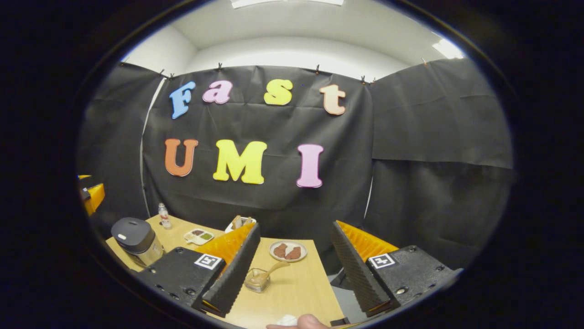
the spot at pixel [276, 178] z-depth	931 mm
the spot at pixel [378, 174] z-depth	910 mm
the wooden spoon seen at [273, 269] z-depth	374 mm
